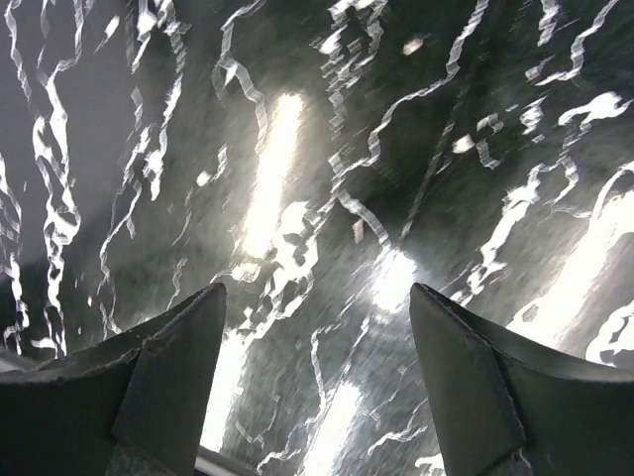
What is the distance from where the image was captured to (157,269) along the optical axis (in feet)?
0.801

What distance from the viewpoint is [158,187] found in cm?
22.5

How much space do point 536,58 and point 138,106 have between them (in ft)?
0.647

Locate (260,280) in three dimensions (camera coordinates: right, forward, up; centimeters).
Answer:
(-3.6, 22.7, -2.2)

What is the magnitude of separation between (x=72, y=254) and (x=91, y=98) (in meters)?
0.105

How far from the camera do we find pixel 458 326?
0.100 metres

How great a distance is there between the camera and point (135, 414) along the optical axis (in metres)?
0.078

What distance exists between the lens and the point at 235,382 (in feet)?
0.846

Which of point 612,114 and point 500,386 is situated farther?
point 612,114

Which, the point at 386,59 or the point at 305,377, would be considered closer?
the point at 386,59

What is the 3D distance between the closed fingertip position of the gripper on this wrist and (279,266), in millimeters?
75

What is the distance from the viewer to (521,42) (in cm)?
15.9

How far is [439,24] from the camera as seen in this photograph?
0.539 feet

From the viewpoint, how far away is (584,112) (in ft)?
0.529

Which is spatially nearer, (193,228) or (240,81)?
(240,81)

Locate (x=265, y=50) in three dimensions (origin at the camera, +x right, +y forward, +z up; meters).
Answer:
(-0.026, 0.185, 0.092)

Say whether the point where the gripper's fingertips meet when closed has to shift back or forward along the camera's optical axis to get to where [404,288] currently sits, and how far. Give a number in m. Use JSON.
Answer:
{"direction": "forward", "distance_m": 0.057}

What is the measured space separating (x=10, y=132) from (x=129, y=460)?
9.89 inches

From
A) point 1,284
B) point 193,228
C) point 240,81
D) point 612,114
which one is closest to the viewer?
point 612,114

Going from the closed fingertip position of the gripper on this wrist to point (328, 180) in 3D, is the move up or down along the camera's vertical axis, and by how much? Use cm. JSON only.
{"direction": "up", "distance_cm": 5.0}

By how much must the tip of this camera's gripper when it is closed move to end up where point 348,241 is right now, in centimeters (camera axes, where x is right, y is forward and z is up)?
(1.6, 5.6, 2.0)

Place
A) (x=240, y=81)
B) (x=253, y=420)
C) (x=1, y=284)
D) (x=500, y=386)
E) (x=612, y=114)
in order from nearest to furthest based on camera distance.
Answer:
(x=500, y=386) < (x=612, y=114) < (x=240, y=81) < (x=253, y=420) < (x=1, y=284)

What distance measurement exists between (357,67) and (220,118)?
75 mm

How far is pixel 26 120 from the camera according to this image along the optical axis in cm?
23.3

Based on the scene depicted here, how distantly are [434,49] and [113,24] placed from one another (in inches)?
6.45

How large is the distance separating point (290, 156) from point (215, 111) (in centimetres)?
4.6

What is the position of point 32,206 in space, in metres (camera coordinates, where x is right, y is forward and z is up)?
(-0.191, 0.254, 0.023)
